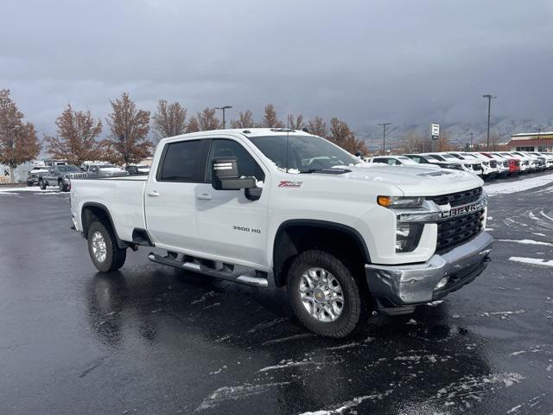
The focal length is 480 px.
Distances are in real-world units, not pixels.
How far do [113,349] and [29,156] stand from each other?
46.8 m

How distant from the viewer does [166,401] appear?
11.6 ft

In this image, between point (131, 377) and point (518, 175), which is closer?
point (131, 377)

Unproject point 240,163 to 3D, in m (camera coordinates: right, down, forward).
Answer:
(-0.39, -0.48, 5.23)

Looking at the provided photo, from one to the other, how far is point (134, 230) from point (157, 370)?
291cm

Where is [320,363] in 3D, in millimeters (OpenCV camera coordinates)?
(372, 1329, 4070)

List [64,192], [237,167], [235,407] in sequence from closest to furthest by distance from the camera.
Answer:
[235,407]
[237,167]
[64,192]

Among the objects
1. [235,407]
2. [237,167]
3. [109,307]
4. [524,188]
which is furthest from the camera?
[524,188]

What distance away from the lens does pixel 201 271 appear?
5.62 metres

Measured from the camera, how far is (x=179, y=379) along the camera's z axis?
152 inches

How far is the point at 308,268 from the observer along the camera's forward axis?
457cm

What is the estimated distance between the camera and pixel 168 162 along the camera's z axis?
616 cm

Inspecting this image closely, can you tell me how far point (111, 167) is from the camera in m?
33.0

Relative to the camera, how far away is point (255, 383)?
377cm

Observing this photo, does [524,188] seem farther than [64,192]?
No

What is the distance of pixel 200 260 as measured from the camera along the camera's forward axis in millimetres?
5898

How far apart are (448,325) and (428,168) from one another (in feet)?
5.42

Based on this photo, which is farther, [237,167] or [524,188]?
[524,188]

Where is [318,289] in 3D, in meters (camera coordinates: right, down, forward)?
(0.40, 0.77, 4.53)

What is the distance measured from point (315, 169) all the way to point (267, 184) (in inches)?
22.4

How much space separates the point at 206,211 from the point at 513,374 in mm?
3375

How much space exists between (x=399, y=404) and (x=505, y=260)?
16.3ft

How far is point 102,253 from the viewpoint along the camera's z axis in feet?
24.6
